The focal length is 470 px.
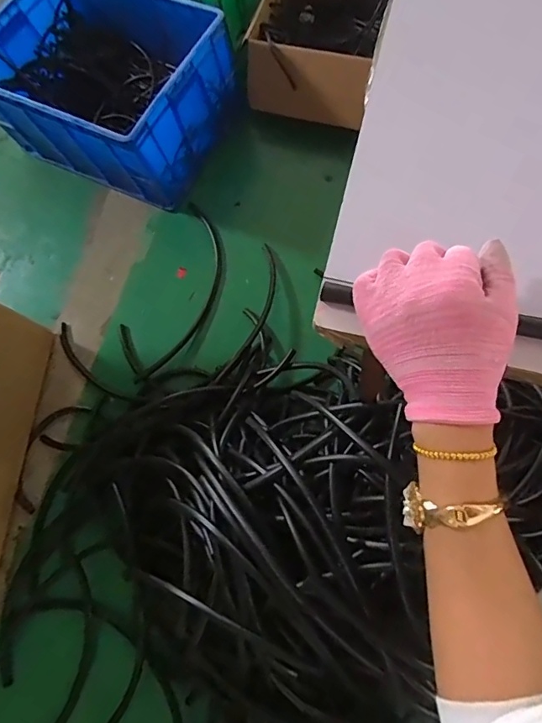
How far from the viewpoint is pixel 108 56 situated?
1196 millimetres

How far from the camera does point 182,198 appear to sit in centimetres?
116.1

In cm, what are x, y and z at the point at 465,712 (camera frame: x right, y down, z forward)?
(10.9, 19.0, 27.4)

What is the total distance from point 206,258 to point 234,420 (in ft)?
1.340

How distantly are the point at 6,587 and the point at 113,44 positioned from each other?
1.289 m

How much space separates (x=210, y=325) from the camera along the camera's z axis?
1.075 m

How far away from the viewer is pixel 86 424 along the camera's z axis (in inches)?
41.38

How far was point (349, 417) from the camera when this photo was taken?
728mm

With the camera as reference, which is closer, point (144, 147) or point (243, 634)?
point (243, 634)

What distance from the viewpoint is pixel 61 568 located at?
0.993 meters

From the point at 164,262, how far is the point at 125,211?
177 millimetres

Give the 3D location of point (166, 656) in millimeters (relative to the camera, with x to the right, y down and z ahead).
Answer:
(-164, 474, 863)

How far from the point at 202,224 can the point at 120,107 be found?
390mm

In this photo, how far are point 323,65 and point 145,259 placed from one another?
62.6 centimetres

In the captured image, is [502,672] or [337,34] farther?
[337,34]

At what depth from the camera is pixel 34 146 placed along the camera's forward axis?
1.255m

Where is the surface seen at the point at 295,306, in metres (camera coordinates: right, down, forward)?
(0.060, -0.133, 1.066)

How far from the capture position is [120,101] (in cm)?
118.3

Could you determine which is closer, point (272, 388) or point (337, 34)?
point (272, 388)

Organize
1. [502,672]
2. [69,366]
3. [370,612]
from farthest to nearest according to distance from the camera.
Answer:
[69,366]
[370,612]
[502,672]

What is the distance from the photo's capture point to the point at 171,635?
0.845 meters

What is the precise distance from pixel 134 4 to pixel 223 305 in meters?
0.781

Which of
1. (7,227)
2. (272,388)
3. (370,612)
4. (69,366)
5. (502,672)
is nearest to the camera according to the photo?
(502,672)
